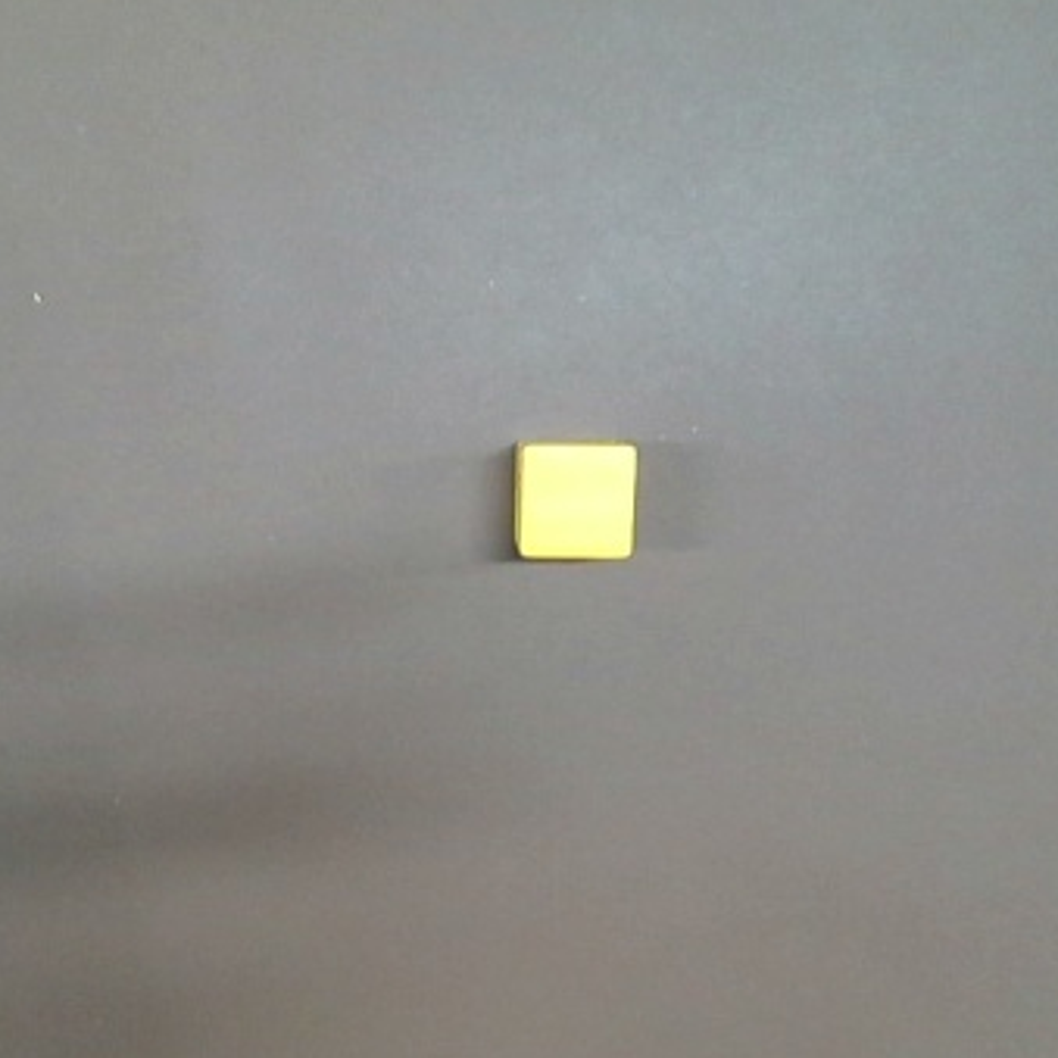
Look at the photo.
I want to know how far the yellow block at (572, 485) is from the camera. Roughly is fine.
54cm or so.

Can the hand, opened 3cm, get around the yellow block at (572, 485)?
No

